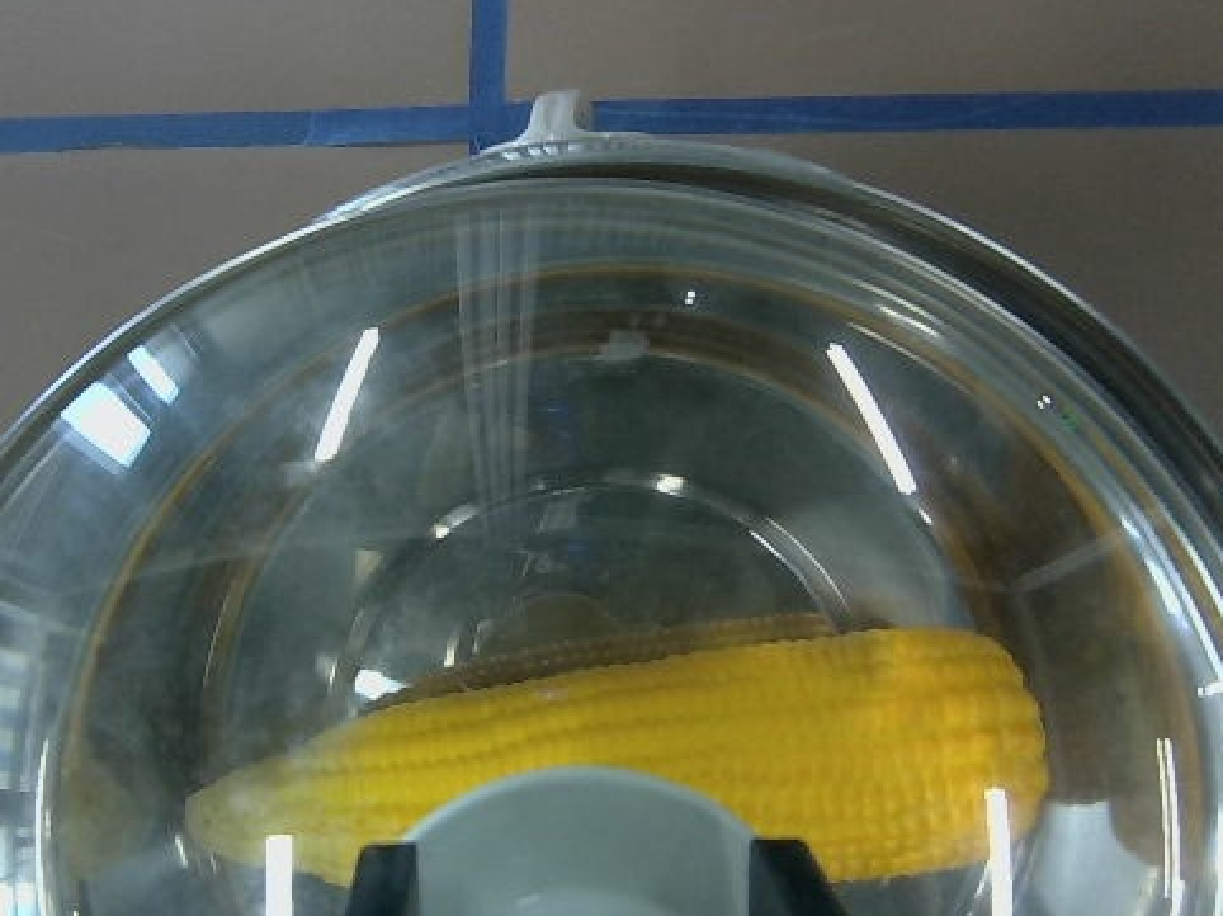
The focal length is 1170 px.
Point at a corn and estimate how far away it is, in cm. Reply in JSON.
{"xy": [693, 754], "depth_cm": 23.3}
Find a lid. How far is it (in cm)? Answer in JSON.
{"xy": [513, 452], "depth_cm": 27.2}
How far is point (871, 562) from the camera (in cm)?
26.3
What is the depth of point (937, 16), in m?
0.319
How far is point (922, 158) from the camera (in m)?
0.319
